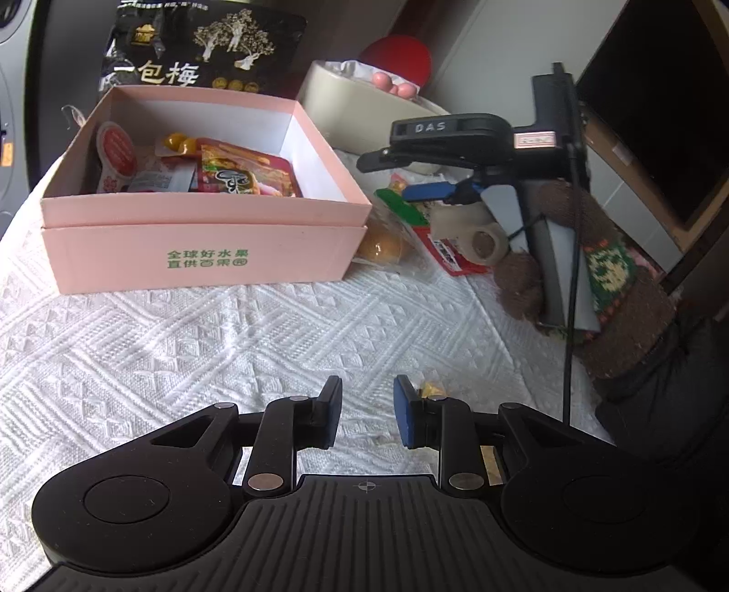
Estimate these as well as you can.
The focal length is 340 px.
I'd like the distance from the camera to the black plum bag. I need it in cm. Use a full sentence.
Seen from the camera, the black plum bag lies at a depth of 28.0 cm.
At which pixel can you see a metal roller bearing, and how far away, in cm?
I can't find the metal roller bearing in this picture.
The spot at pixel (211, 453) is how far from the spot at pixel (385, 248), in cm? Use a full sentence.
Measured in 3D, the distance from the spot at pixel (385, 248) to the spot at pixel (211, 453) is 21.5 cm.
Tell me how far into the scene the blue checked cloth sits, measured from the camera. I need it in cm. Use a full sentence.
I can't spot any blue checked cloth.
